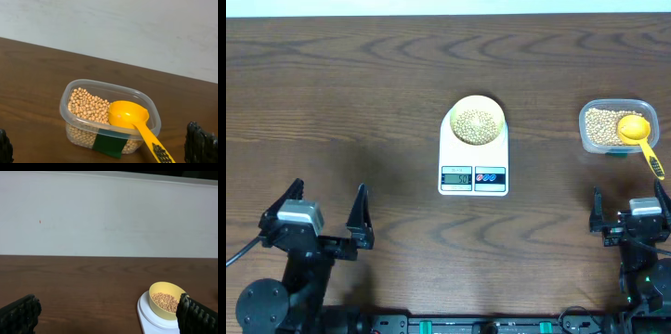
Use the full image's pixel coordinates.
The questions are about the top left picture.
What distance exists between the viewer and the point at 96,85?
1.075 ft

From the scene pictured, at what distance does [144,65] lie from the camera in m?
0.648

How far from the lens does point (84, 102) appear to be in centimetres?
30.2

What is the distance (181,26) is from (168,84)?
192 millimetres

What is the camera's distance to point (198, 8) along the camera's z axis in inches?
22.18

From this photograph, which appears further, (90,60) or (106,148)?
(90,60)

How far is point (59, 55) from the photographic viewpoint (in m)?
0.554

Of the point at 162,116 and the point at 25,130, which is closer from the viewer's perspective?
the point at 25,130

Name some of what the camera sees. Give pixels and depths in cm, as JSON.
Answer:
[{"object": "tub", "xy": [77, 133], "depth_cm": 26.2}]

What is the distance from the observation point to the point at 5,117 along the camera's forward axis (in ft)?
0.959

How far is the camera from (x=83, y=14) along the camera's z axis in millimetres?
544

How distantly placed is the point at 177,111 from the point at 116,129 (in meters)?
0.270

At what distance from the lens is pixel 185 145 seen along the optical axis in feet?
0.296

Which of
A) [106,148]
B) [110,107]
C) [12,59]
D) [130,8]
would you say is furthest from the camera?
[130,8]

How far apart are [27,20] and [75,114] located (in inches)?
16.67

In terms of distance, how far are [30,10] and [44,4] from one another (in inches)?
1.93

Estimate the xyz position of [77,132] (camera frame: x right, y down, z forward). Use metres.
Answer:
(-0.049, 0.077, 0.261)

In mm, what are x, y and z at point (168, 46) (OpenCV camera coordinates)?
(202, -120, 617)
